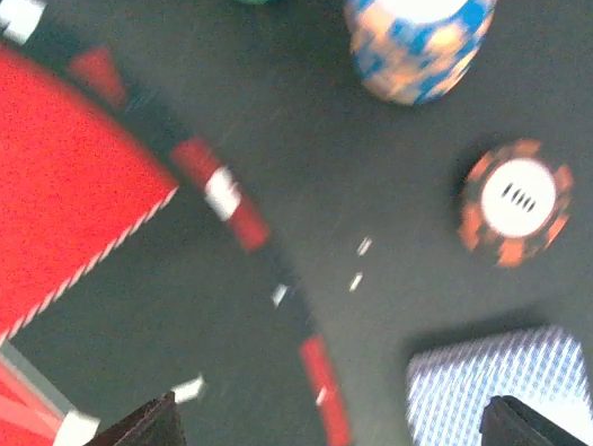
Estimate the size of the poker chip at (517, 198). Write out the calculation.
Real size ≈ 4.1 cm
Edge pixels: (476, 251), (548, 159)
Size in the image = √((548 - 476)² + (251 - 159)²) = 117 px
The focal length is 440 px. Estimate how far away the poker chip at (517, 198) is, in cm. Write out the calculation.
Distance from the camera = focal length × real size / size in the image = 440 × 4.1 / 117 = 15.4 cm
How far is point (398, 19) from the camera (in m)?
0.115
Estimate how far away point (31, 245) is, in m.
0.163
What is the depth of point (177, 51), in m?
0.162
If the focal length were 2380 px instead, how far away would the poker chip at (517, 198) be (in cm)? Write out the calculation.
Distance from the camera = focal length × real size / size in the image = 2380 × 4.1 / 117 = 83.4 cm
